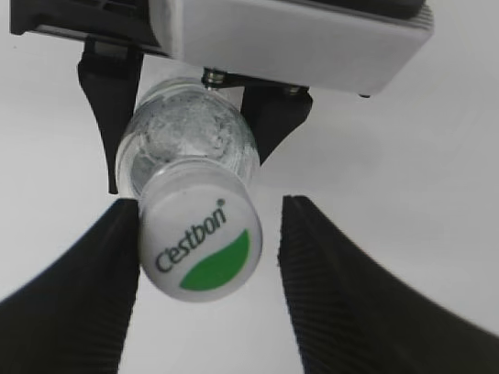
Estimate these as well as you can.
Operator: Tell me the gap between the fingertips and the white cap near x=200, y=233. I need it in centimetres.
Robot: approx 1.4 cm
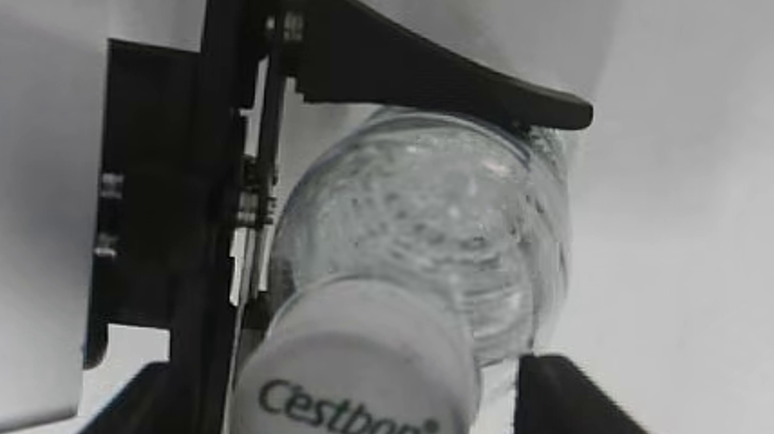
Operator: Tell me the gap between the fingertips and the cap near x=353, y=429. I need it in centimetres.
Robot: approx 1.0 cm
